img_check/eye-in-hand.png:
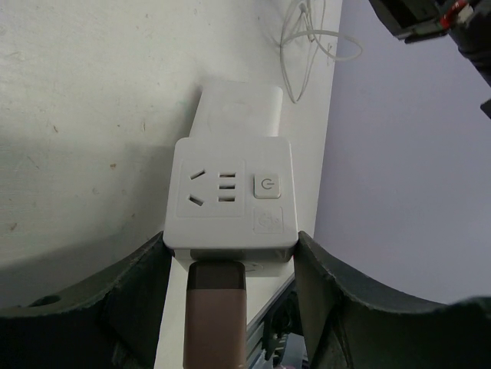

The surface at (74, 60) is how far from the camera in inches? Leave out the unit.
4.8
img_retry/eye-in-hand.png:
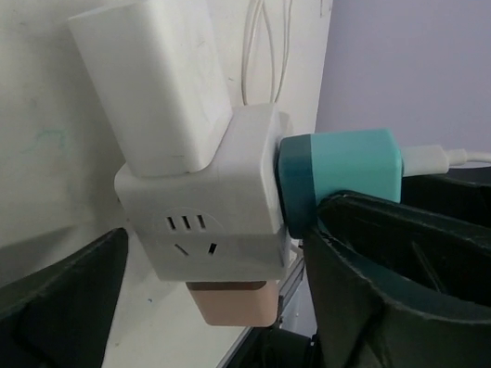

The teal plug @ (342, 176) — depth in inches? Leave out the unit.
5.3
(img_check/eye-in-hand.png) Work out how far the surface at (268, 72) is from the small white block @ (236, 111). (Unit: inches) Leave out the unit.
6.2
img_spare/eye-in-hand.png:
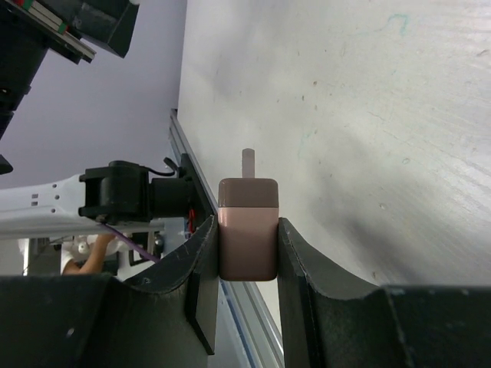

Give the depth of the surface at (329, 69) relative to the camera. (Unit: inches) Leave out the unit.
7.3
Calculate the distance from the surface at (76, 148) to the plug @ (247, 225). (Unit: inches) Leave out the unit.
26.1
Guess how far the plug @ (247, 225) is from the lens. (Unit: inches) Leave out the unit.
5.0
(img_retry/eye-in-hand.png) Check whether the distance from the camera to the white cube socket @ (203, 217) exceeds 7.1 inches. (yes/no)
No
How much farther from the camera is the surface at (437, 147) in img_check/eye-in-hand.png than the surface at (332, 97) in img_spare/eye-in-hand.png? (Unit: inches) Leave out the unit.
19.4
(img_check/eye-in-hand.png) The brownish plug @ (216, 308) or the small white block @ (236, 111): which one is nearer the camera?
brownish plug
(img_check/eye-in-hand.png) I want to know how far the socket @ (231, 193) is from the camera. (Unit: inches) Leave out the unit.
5.4
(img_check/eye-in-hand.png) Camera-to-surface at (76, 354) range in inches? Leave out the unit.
2.5
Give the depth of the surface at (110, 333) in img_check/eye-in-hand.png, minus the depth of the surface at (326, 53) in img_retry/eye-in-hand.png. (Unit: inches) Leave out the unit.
-23.7
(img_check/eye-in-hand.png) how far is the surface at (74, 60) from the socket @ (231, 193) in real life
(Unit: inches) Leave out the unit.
3.4
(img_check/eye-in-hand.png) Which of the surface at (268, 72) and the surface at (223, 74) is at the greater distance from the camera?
surface at (268, 72)
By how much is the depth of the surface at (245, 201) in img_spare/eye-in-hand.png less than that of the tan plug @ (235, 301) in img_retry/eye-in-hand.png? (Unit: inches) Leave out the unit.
1.7
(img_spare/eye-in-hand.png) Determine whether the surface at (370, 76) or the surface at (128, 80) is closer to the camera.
surface at (370, 76)
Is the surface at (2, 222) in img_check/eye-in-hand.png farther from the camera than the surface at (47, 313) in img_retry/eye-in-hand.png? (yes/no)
Yes
